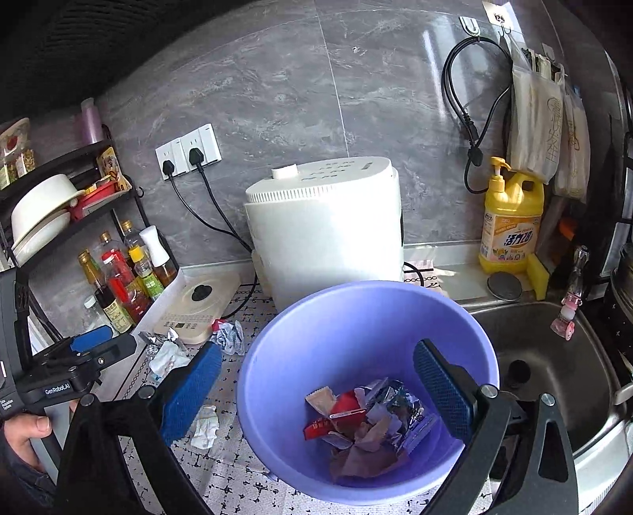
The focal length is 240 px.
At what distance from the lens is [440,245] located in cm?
48.1

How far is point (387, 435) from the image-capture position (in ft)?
0.67

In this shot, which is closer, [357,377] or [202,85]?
[357,377]

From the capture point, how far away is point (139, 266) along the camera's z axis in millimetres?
498

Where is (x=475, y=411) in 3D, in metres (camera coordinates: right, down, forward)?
(0.053, 0.047, 0.059)

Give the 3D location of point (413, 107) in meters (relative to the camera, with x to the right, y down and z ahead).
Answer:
(0.176, -0.298, 0.341)

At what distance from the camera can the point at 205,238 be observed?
56.7 centimetres

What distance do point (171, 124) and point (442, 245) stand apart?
26.25 inches

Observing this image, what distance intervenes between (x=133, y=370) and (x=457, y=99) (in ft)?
2.78

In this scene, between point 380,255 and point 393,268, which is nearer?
point 380,255

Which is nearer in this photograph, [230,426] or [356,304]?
[356,304]

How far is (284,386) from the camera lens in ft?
0.71

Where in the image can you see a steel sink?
[554,376]

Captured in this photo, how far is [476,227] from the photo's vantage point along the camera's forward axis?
17.54 inches

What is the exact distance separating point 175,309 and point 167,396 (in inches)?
20.57

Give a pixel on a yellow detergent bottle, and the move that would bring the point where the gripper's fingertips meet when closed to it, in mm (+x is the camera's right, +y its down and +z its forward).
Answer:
(510,221), offset (366, -131, 215)

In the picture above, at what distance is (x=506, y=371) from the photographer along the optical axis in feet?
1.19

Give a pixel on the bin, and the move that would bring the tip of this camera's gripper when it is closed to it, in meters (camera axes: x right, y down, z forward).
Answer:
(356,312), offset (0.039, 0.005, 0.114)

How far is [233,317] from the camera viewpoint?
49.0 centimetres

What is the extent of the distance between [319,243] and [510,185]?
388mm
